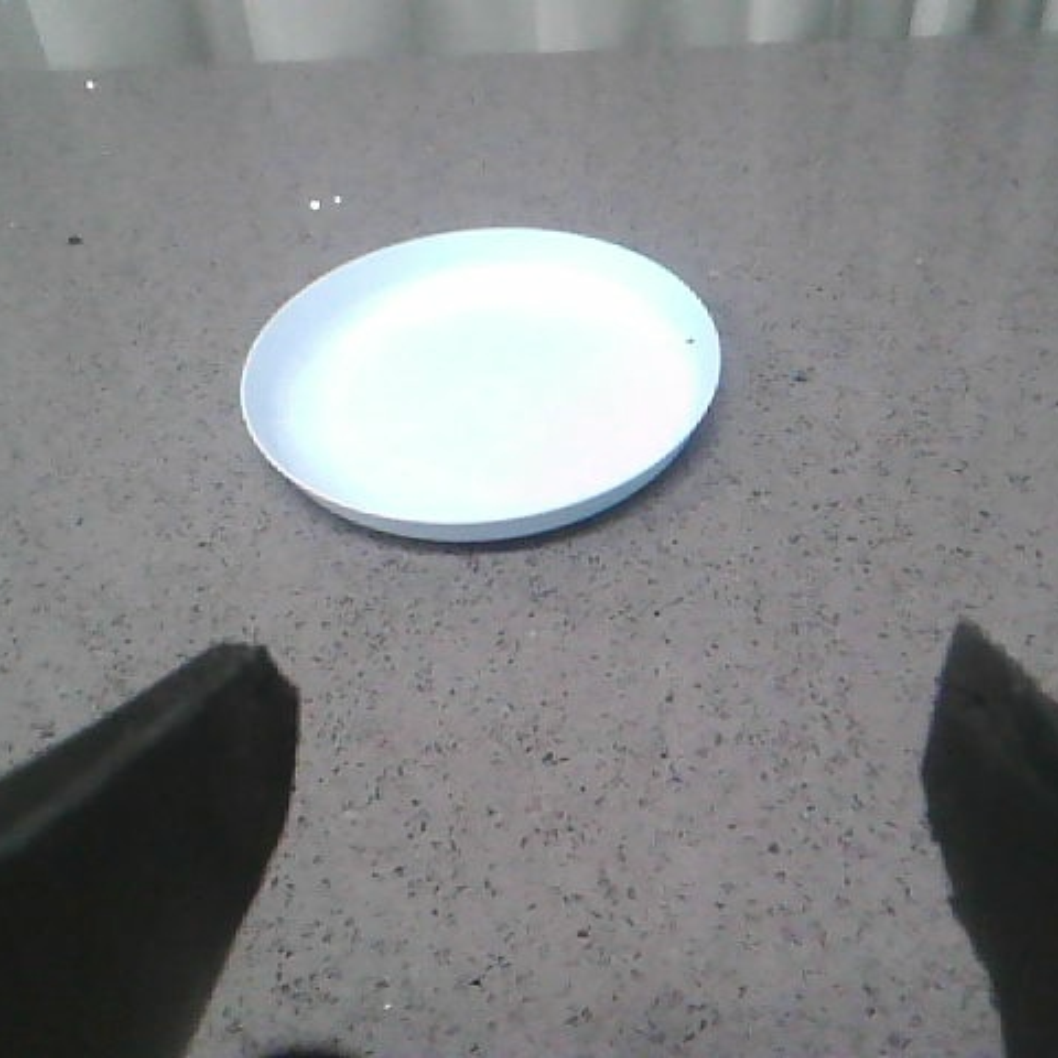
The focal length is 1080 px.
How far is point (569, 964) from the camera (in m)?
0.273
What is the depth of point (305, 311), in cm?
45.5
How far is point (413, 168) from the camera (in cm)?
58.3
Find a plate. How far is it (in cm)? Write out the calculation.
Position in the image: (483, 382)
Opposite edges: (241, 385), (719, 385)
Apparent size = 719 - 241 = 478 px
Actual size ~ 18.3 cm
Depth = focal length * actual size / apparent size = 1080 * 18.3 / 478 = 41.3 cm
